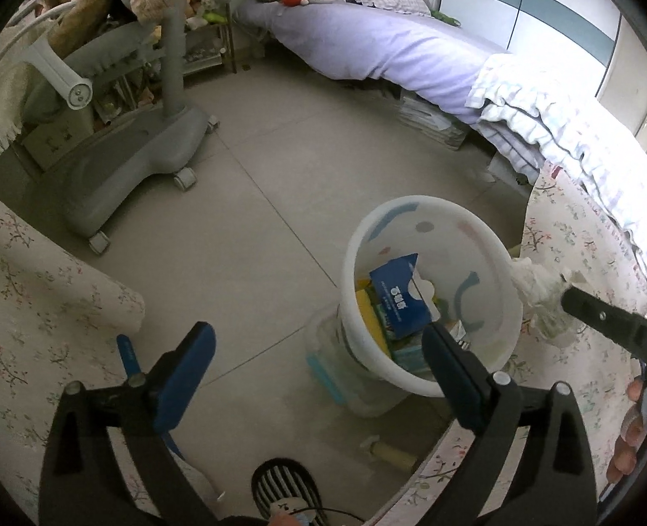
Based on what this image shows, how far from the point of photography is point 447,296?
0.31 meters

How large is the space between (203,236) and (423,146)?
750mm

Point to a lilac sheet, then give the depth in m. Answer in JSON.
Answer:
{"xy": [371, 44], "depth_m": 0.569}

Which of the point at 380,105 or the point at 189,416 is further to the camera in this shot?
the point at 380,105

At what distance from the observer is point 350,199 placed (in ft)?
2.10

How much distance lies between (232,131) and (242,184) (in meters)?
0.28

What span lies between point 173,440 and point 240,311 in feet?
1.01

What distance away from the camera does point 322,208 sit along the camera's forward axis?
2.030 ft

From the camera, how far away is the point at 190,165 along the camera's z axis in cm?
67.4

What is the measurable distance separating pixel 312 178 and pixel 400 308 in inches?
19.08

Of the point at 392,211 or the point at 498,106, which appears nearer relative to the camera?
the point at 392,211

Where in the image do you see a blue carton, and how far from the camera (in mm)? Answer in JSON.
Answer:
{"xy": [402, 301], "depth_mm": 291}

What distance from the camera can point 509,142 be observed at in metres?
0.42

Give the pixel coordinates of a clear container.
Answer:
(329, 368)

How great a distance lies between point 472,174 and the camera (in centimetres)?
74.4

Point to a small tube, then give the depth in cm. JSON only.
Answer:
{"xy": [392, 452], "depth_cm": 34.0}

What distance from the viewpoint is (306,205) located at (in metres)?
0.62

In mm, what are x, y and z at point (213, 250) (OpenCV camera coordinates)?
(-247, -27, 545)

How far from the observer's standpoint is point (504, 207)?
687 millimetres

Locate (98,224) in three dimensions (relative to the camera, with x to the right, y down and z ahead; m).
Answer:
(-0.591, -0.096, 0.483)

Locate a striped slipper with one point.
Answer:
[287, 490]

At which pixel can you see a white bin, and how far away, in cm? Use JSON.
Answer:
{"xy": [476, 250], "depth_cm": 24.9}

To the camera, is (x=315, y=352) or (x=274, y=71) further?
(x=274, y=71)
